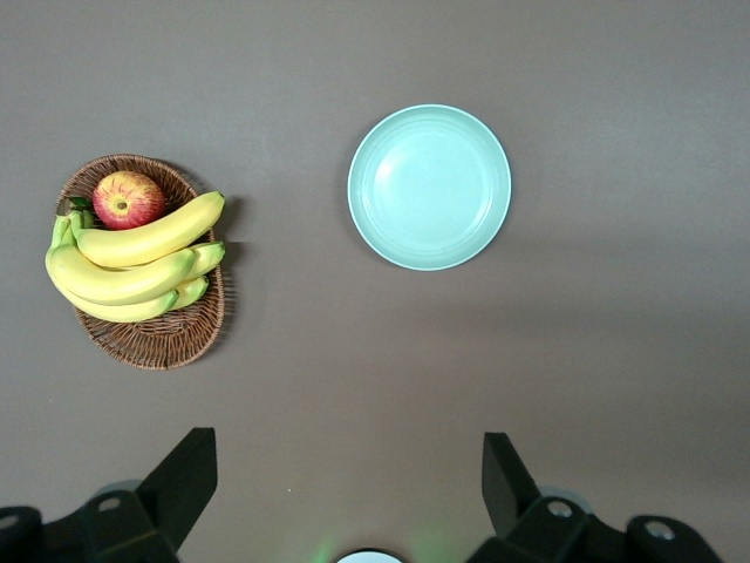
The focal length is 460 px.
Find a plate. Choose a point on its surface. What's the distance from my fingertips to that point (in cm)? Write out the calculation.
Where the fingertips would meet: pixel (350, 458), depth ≈ 16.4 cm
Plate: pixel (430, 170), depth ≈ 56.3 cm
Ahead = object depth - fingertip depth = 56.3 - 16.4 = 39.9 cm
Right of the fingertips ≈ 7.5 cm
Down from the fingertips ≈ -20.6 cm
Distance = √(ahead² + right² + down²) = √(39.9² + 7.5² + (-20.6)²) = 45.5 cm
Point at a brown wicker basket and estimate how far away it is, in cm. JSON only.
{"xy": [170, 340], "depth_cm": 61.7}
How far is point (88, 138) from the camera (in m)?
0.57
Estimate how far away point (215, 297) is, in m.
0.59
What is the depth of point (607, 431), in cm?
64.5
